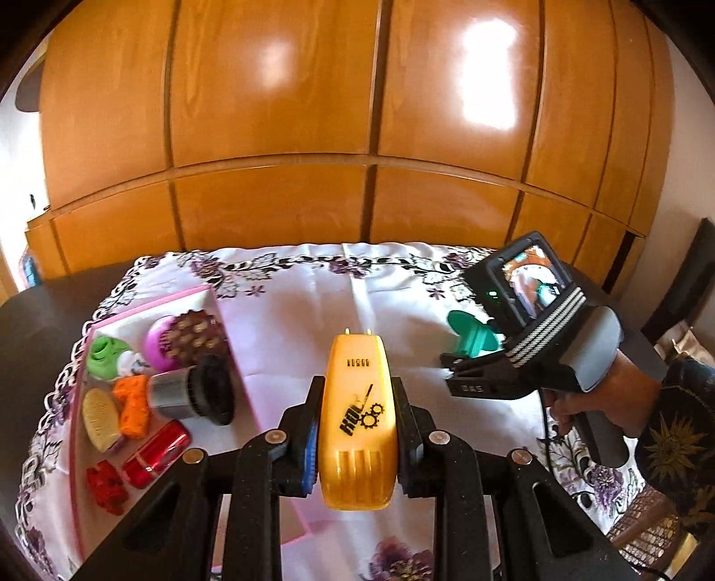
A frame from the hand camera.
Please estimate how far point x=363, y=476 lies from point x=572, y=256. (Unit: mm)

990 mm

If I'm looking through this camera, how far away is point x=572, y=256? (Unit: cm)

69.8 cm

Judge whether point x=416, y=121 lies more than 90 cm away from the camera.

nope

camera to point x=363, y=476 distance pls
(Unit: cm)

7.4 cm

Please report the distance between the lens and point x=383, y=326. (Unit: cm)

32.0 cm

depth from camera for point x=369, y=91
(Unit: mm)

359 mm

